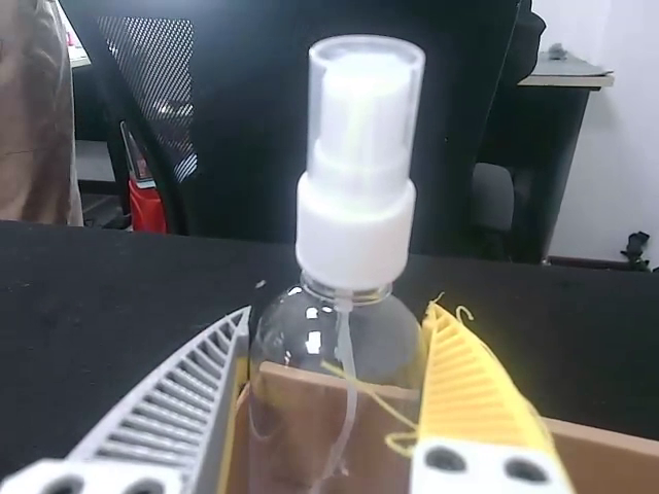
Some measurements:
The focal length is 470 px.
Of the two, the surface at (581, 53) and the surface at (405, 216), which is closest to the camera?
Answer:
surface at (405, 216)
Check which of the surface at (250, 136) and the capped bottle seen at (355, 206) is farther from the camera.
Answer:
surface at (250, 136)
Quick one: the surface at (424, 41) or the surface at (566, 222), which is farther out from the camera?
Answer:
surface at (566, 222)
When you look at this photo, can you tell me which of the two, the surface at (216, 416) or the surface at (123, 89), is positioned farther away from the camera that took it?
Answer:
surface at (123, 89)
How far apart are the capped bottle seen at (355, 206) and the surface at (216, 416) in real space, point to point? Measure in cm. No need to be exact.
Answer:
5
